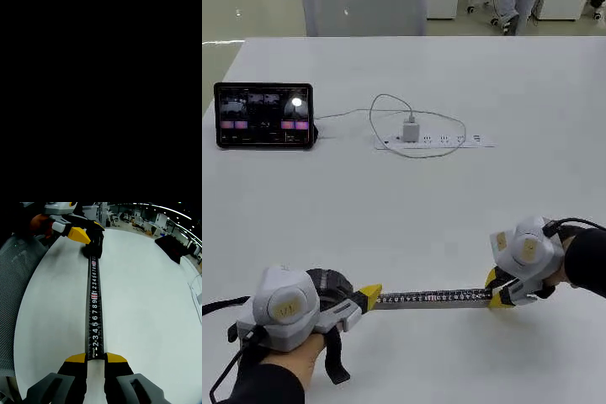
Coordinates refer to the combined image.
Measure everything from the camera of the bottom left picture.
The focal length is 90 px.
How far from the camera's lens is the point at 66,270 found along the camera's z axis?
202mm

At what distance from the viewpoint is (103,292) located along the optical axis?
0.579ft

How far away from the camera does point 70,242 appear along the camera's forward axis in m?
0.285

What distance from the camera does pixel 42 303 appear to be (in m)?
0.157

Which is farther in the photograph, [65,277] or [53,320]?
[65,277]

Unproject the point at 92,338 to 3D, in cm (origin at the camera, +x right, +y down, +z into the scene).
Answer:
(-1.1, 4.7, 11.3)

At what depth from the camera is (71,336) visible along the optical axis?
0.134m

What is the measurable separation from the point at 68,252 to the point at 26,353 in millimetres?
301

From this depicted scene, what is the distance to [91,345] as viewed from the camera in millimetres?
107

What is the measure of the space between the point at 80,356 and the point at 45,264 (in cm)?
26.5

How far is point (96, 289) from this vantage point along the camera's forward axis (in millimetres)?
169

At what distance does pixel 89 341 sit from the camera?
0.360 ft

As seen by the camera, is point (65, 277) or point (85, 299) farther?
point (65, 277)

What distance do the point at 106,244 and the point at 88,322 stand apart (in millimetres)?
296

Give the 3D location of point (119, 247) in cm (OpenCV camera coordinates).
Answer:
(6.8, -20.1, 27.4)

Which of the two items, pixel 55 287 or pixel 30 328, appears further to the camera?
pixel 55 287

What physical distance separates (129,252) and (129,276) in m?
0.130
